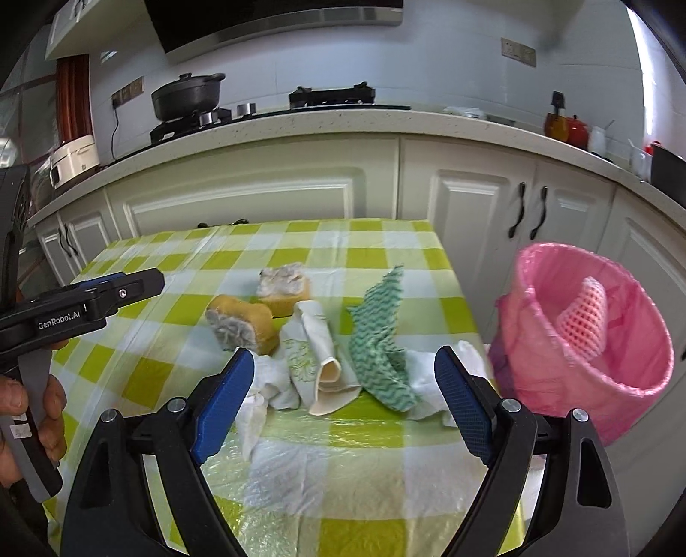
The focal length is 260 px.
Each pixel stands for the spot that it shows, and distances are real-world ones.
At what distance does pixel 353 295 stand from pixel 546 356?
0.22 meters

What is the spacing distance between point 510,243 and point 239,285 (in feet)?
1.83

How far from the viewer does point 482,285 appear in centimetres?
59.0

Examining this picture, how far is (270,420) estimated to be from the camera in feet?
0.62

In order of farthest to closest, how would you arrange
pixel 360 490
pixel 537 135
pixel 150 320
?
pixel 537 135 > pixel 150 320 > pixel 360 490

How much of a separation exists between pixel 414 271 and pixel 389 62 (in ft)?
2.88

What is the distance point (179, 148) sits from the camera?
0.39 meters

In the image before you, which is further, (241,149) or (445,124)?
(241,149)

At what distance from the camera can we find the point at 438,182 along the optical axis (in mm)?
454

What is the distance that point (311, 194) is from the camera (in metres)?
0.48

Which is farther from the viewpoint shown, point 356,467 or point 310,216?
point 310,216

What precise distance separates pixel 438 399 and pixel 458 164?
0.43m

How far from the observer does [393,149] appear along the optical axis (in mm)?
420

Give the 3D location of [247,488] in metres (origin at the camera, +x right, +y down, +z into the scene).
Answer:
(-0.071, 0.149, 0.140)

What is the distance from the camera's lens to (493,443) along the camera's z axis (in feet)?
0.20

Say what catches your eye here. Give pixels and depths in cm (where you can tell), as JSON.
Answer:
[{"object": "pink-lined bin", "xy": [570, 347]}, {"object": "green wavy rag", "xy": [382, 343], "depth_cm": 17.2}, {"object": "rolled cream cloth", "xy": [322, 360], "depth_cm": 16.2}]

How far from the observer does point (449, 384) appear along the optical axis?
0.10 meters

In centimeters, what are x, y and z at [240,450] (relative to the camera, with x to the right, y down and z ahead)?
(-8.1, 13.0, 16.5)
